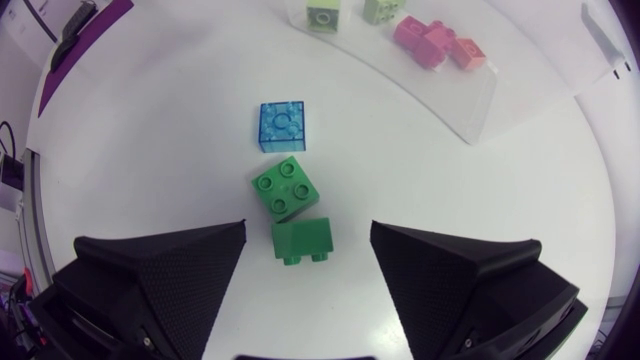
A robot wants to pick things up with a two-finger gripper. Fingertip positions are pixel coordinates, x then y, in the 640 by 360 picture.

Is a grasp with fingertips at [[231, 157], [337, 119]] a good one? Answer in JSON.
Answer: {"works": true}

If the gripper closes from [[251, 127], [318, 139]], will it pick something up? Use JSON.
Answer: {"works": true}

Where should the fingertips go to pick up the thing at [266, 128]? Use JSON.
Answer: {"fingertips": [[248, 131], [320, 129]]}

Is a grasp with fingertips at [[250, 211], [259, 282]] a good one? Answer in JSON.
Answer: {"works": false, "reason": "misses"}

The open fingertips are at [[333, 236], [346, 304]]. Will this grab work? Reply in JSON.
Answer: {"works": false, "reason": "finger_hits_object"}

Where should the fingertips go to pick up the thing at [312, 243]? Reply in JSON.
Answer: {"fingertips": [[299, 206], [309, 278]]}

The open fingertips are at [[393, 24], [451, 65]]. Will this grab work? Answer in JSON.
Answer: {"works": true}

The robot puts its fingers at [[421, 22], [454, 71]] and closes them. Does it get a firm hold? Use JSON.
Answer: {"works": true}

